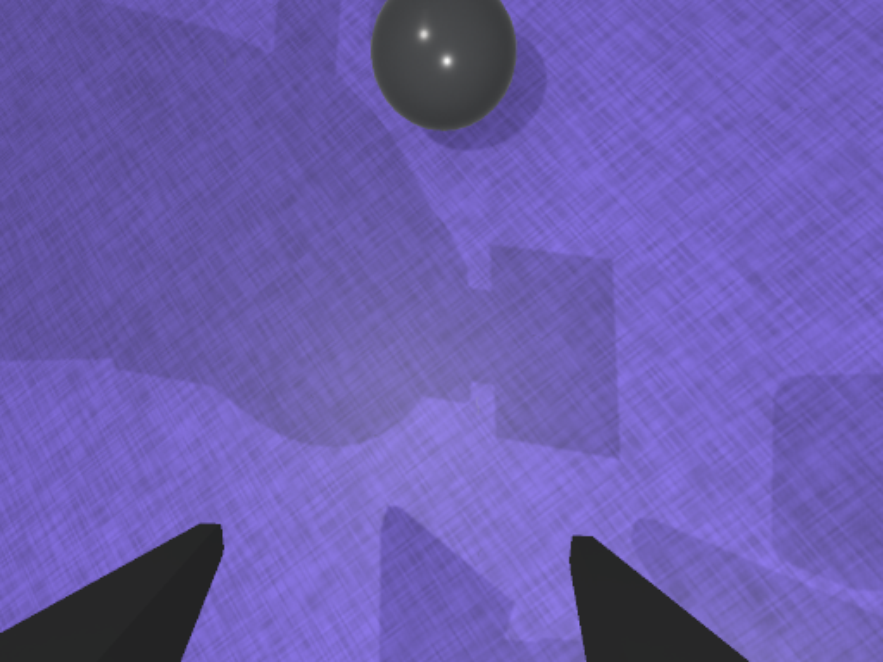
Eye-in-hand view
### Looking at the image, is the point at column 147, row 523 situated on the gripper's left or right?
Left.

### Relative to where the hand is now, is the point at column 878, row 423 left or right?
Right.

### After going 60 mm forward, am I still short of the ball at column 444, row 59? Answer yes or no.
Yes.

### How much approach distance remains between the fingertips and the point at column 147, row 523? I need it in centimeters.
6.3 cm.

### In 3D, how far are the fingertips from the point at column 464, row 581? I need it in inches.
2.4 in.

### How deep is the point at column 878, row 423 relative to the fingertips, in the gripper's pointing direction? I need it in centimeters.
4.1 cm.

